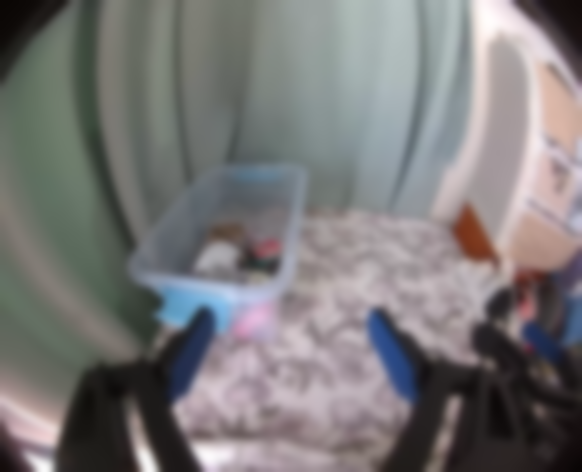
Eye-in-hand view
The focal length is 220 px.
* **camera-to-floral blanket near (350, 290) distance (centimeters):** 37.6
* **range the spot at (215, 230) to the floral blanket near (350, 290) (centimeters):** 25.5
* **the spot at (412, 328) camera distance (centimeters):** 31.0
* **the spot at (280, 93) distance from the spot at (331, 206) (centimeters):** 29.8
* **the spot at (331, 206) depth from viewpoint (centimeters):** 54.8
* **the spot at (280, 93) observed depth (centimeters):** 33.9
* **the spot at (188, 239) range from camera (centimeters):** 35.8
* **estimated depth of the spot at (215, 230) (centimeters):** 37.4
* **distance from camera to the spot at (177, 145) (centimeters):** 35.7
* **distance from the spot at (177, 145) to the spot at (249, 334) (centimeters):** 36.2
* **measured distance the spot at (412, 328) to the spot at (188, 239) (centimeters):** 40.7
